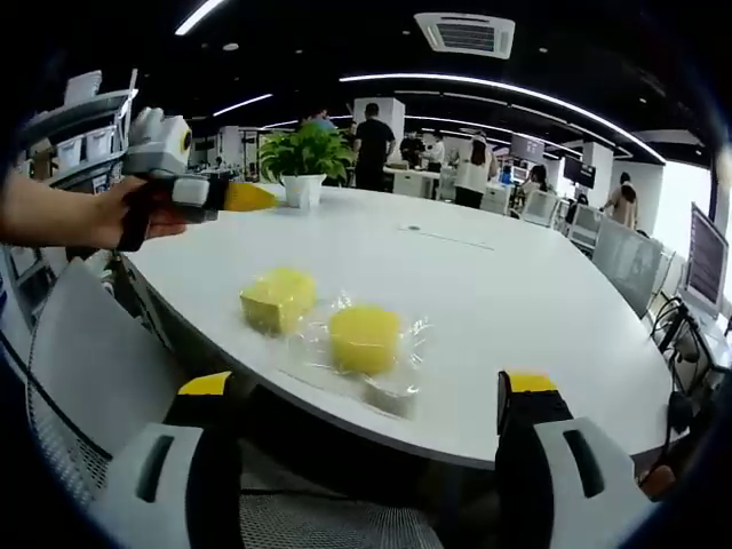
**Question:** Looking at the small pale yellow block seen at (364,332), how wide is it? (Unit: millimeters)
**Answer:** 70 millimeters

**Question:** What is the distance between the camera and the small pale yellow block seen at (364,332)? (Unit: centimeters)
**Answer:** 25.1 centimeters

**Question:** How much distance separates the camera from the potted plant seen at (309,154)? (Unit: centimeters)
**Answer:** 74.6 centimeters

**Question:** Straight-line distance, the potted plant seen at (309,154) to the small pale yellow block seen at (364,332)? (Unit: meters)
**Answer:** 0.707 meters

